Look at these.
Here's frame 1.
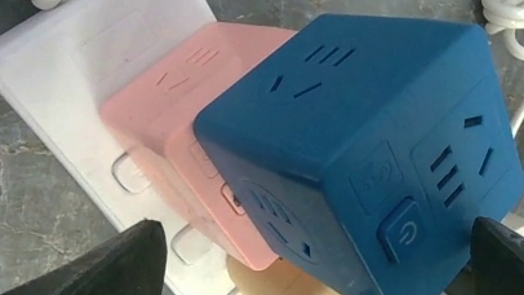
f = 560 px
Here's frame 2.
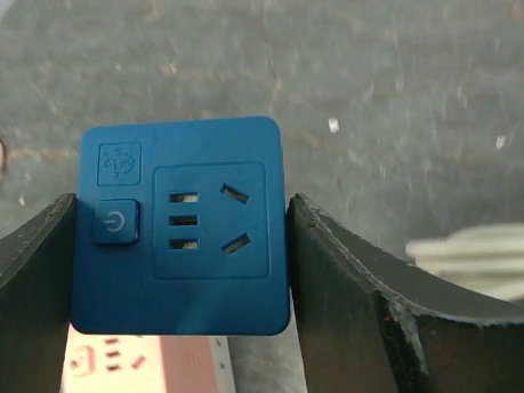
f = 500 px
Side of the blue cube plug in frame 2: left.
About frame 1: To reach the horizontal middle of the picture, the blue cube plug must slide left.
